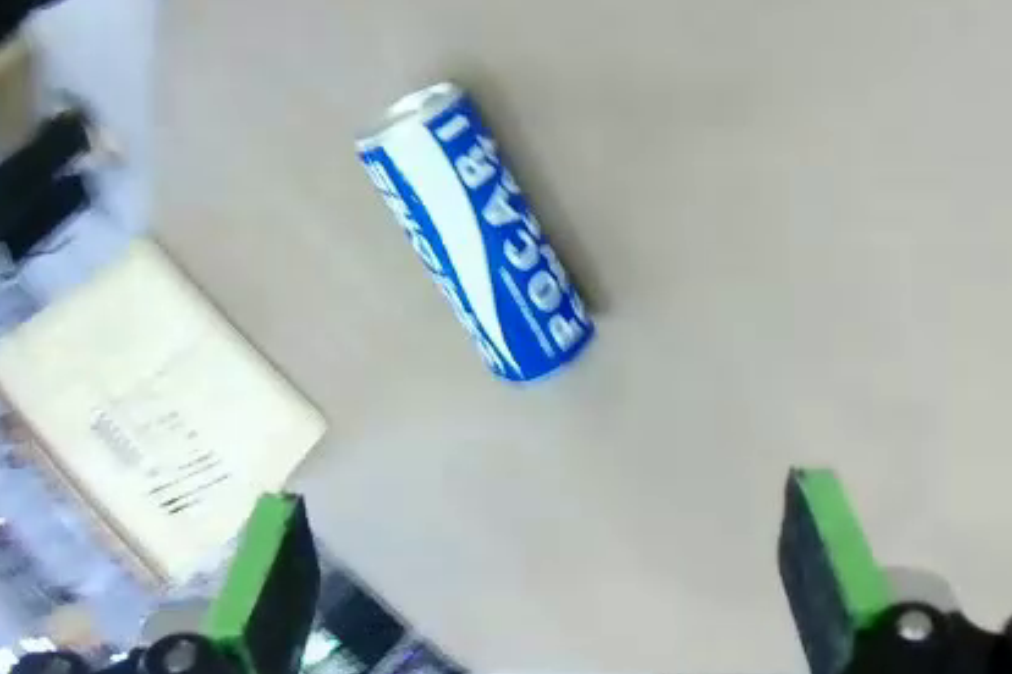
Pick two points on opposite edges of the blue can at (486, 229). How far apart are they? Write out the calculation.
Actual span ~ 5.1 cm
Edge pixels: (424, 264), (529, 207)
Apparent span = sqrt((529 - 424)**2 + (264 - 207)**2) = 119 px
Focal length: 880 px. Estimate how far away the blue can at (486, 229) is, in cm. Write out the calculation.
Distance from the camera = focal length * actual span / apparent span = 880 * 5.1 / 119 = 37.7 cm
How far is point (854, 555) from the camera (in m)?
0.10
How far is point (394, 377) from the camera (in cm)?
61.0
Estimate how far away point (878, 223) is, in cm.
27.8
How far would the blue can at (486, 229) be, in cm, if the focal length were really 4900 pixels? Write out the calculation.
Distance from the camera = focal length * actual span / apparent span = 4900 * 5.1 / 119 = 210.0 cm
